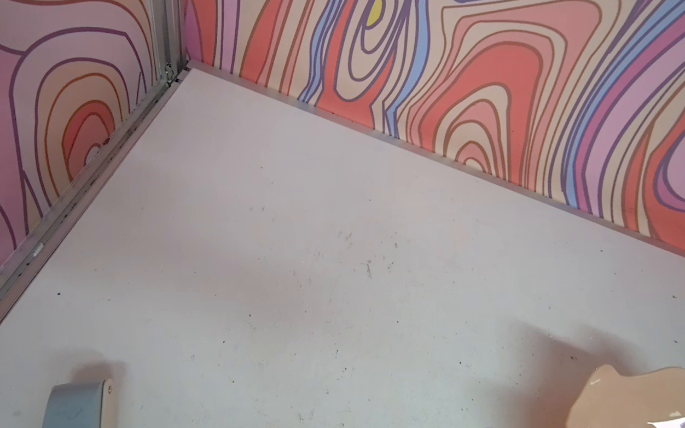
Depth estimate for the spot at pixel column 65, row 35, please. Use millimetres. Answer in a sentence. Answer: The spot at pixel column 65, row 35 appears at a camera distance of 349 mm.
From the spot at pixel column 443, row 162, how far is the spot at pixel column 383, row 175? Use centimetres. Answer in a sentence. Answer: A string stretched from the spot at pixel column 443, row 162 to the spot at pixel column 383, row 175 would measure 11.5 cm.
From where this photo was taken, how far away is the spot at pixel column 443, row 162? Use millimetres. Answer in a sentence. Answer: The estimated depth of the spot at pixel column 443, row 162 from the camera is 583 mm.
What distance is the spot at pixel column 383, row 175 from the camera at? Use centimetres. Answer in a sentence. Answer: In this image, the depth of the spot at pixel column 383, row 175 is roughly 51.9 cm.
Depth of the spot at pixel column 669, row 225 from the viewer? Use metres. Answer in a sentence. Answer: Measured from the camera, the spot at pixel column 669, row 225 is 0.630 m away.
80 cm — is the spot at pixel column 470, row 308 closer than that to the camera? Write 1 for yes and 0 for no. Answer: 1
